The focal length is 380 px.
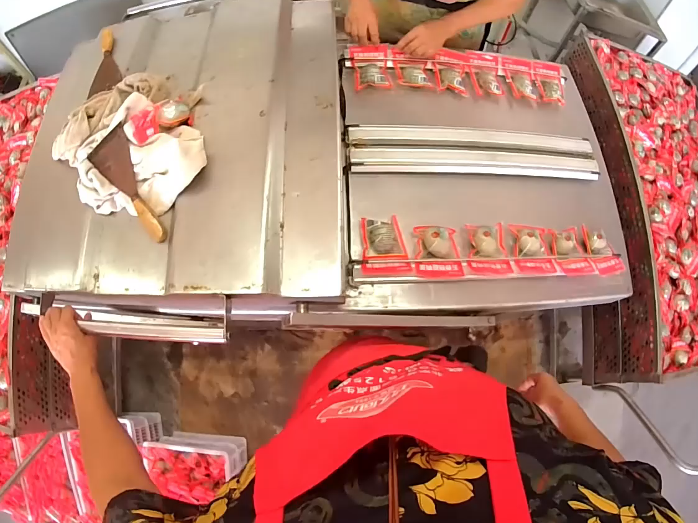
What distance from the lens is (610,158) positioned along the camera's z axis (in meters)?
1.076

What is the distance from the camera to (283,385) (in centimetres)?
139.6

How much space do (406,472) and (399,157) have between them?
682 millimetres

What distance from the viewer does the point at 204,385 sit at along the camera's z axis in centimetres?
144.8

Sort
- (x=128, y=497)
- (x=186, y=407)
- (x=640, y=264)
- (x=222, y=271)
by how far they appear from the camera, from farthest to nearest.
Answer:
(x=186, y=407), (x=640, y=264), (x=222, y=271), (x=128, y=497)

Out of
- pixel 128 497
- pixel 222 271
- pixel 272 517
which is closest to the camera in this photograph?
pixel 272 517

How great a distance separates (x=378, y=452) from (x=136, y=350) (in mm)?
1431

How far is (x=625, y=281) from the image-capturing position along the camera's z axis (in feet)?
2.550

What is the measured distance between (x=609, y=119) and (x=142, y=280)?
1466 mm

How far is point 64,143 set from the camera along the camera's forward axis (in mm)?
539

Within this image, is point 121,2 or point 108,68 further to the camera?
point 121,2

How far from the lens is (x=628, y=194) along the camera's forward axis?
3.209 ft

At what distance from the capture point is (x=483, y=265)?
711 mm

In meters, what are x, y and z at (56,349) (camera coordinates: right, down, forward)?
(-0.477, 0.150, 0.481)

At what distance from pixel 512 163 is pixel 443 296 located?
37.5cm

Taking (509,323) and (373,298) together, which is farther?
(509,323)

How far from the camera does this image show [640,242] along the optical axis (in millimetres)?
917

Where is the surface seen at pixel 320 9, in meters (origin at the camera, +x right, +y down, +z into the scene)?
(-0.056, -0.584, 0.746)

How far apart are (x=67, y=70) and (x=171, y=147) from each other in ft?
1.820

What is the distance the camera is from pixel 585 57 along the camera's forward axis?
3.798ft

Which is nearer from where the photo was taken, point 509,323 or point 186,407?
point 186,407

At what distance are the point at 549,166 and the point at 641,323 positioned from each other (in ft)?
1.895

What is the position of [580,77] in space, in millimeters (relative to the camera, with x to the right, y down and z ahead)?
(962, -739, 1220)
